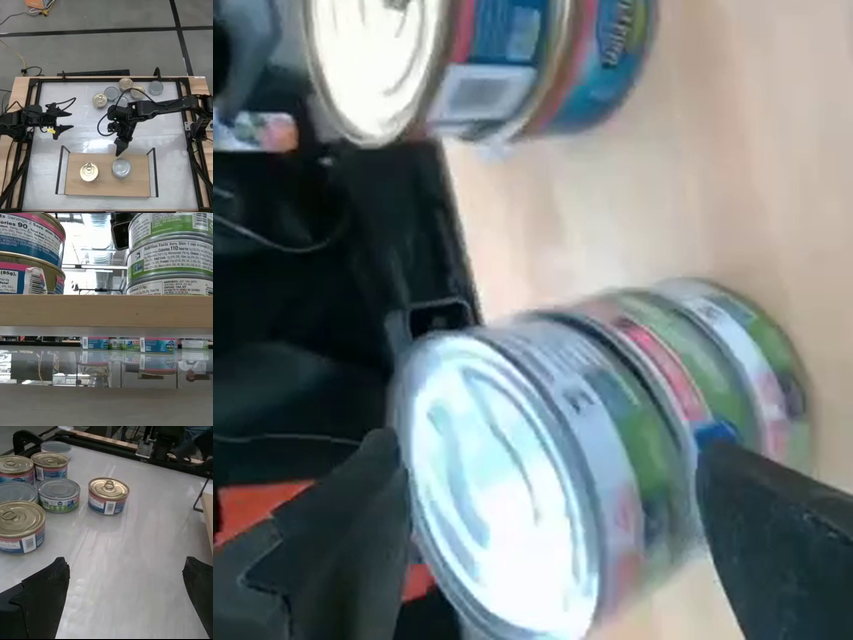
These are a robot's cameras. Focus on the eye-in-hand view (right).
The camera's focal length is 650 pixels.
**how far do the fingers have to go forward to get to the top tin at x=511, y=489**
Around 1.4 in to go.

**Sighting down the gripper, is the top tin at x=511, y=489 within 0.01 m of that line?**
no

